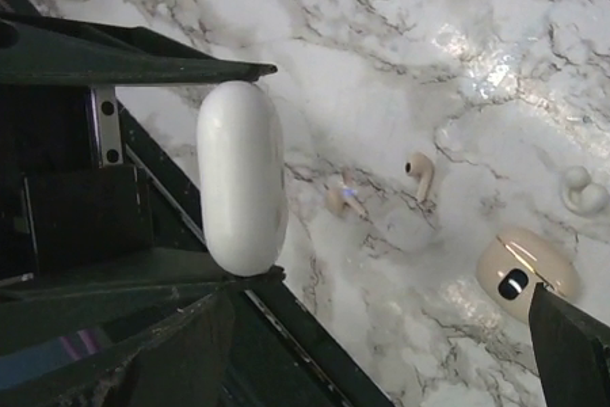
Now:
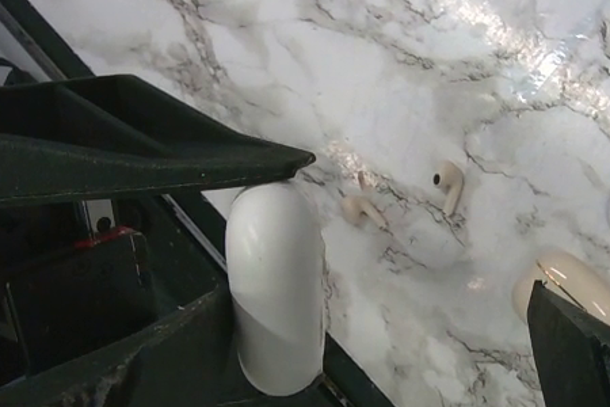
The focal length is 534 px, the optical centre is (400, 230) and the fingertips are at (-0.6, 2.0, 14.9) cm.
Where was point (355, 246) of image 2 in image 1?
[339, 235]
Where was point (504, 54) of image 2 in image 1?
[467, 58]
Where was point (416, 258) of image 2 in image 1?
[393, 243]
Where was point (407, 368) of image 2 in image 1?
[385, 346]
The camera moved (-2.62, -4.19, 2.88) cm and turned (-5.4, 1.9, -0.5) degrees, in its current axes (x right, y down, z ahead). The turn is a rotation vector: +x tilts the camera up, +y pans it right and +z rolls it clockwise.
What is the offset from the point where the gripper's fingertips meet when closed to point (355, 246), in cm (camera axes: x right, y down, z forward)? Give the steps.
Match in image 1: (339, 235)
Lens distortion: small
Corrected for the turn = (339, 235) rotated by (5.4, -1.9, 0.5) degrees = (321, 184)
Parallax in y = 184 - 246 = -62 px
Pixels from centre = 184 - 230 = -46 px
Depth = (focal length * move down - pixels from centre * move ahead) / parallax = (534 * (-4.19) - (-46) * 2.88) / (-62) = (-2237.46 - (-132.48)) / (-62) = -2104.98 / (-62) = 34.0 cm
Right of the camera = (x - centre x) * depth / focal length = (355 - 400) * 34.0 / 534 = -2.9 cm
Down from the camera = (y - centre y) * depth / focal length = (246 - 230) * 34.0 / 534 = 1.0 cm
From the fingertips = (right, down, depth) - fingertips = (-2.9, 1.0, 34.0) - (-0.6, 2.0, 14.9) = (-2.3, -1.0, 19.1) cm
Between the fingers? no
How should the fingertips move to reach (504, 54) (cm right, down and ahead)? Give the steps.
Match in image 1: (467, 58)
Lens distortion: small
Corrected for the turn = (467, 58) rotated by (5.4, -1.9, 0.5) degrees = (453, 2)
Parallax in y = 2 - 54 = -52 px
Pixels from centre = 2 - 230 = -228 px
Depth = (focal length * move down - pixels from centre * move ahead) / parallax = (534 * (-4.19) - (-228) * 2.88) / (-52) = (-2237.46 - (-656.64)) / (-52) = -1580.82 / (-52) = 30.4 cm
Right of the camera = (x - centre x) * depth / focal length = (504 - 400) * 30.4 / 534 = 5.9 cm
Down from the camera = (y - centre y) * depth / focal length = (54 - 230) * 30.4 / 534 = -10.0 cm
From the fingertips = (right, down, depth) - fingertips = (5.9, -10.0, 30.4) - (-0.6, 2.0, 14.9) = (6.5, -12.0, 15.5) cm
Between the fingers? no
